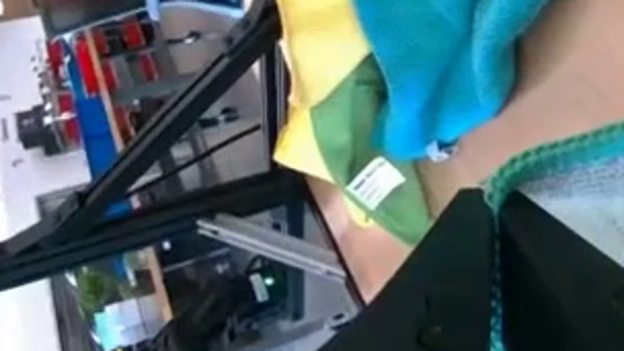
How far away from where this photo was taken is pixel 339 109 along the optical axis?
1.237ft

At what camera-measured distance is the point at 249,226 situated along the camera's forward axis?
2.257 feet

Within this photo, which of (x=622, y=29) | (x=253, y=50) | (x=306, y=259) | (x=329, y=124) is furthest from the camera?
(x=306, y=259)

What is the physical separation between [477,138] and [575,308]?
0.266m

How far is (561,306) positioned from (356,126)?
0.319 metres

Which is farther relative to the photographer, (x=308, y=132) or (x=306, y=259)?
(x=306, y=259)

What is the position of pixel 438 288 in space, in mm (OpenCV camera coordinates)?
(14, 12, 72)

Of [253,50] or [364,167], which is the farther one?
[253,50]

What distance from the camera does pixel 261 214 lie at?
2.347 feet

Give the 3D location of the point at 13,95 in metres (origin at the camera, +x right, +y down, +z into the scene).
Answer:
(-1.603, -0.453, 3.982)

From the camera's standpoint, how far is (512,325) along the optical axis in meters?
0.088

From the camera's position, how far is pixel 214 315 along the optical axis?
90.2 centimetres

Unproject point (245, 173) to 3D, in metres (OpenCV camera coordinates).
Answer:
(-0.066, -0.004, 0.728)

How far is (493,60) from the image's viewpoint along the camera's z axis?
0.261m

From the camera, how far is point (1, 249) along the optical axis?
62.7cm

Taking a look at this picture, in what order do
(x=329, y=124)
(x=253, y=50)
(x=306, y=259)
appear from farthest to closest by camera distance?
(x=306, y=259) > (x=253, y=50) > (x=329, y=124)

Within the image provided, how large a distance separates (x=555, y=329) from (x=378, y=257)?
0.476 m

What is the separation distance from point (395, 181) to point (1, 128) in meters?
3.960

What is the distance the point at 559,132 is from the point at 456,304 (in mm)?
206

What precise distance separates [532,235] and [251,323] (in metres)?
0.840

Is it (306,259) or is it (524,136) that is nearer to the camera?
(524,136)

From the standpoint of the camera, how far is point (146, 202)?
67.9 cm

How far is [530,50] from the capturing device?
25.5 cm
